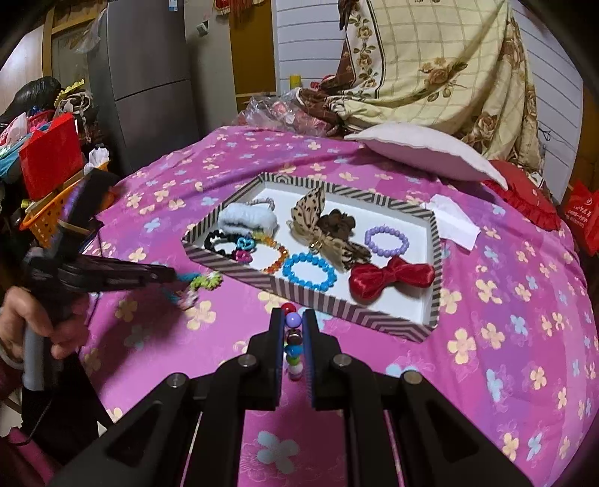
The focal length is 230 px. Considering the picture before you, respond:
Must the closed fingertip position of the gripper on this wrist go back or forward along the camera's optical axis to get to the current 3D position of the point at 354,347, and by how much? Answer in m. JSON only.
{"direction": "forward", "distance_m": 0.085}

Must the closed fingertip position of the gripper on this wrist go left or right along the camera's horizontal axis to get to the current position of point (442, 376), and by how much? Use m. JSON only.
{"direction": "right", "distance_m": 0.156}

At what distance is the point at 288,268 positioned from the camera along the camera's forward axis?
0.286 metres

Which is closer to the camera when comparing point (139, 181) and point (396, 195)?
point (396, 195)

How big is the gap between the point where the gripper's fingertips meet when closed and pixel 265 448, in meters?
0.131

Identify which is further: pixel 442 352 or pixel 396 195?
pixel 396 195

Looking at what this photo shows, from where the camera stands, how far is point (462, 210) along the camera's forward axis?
381 millimetres

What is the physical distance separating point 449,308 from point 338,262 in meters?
0.157

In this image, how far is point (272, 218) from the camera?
0.327m

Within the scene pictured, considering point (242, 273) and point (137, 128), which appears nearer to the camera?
point (242, 273)

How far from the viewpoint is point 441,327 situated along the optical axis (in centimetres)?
21.4

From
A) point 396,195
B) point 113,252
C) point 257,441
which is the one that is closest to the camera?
point 257,441

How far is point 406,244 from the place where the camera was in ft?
1.008

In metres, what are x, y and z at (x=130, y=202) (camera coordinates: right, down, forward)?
(-0.383, -0.130, 0.445)

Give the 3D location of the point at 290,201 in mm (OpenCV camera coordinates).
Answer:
(2, -100, 410)

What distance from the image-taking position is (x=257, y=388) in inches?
2.51

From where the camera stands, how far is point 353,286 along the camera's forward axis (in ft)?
0.824

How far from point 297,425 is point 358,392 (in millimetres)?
152

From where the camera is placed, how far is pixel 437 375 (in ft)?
0.572

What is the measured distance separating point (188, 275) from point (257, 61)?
4.617 ft

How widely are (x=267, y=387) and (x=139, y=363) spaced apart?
22.6cm

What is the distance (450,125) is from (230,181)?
0.807m

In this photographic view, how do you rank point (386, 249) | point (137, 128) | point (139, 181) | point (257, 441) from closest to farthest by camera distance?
point (257, 441) < point (386, 249) < point (139, 181) < point (137, 128)

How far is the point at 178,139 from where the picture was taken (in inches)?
48.54

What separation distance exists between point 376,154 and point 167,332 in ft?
2.132

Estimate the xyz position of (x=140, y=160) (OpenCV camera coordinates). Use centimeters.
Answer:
(-87.4, -56.2, 106.2)

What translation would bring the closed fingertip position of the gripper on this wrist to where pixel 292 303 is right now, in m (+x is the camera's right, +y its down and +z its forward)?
(0.003, 0.017, 0.128)
